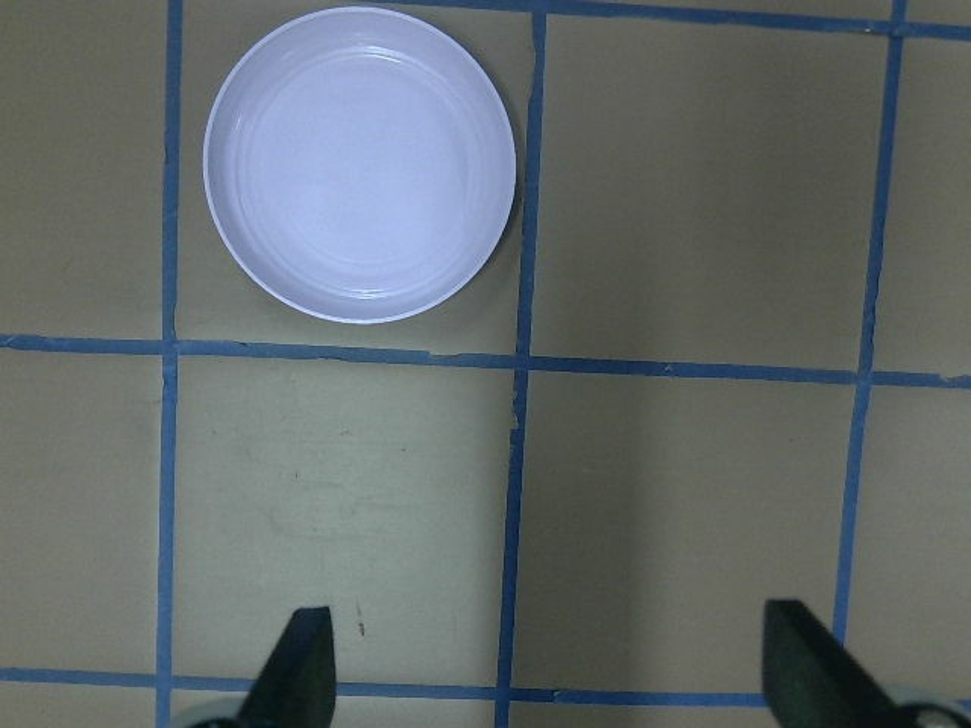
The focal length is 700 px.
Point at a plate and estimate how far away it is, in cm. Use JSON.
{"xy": [358, 152], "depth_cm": 47.1}
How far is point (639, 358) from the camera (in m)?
0.49
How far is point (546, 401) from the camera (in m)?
0.49
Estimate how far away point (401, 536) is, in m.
0.50
